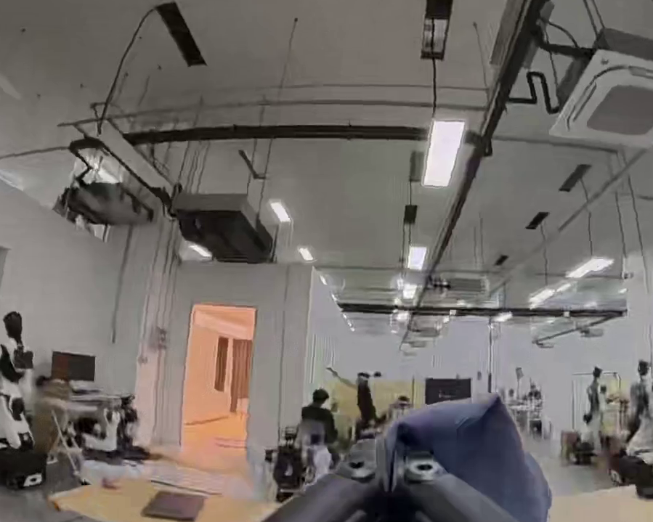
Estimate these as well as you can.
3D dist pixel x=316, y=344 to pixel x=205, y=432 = 2.39 meters
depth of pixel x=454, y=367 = 7.75 meters
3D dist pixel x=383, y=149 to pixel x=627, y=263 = 4.68 meters
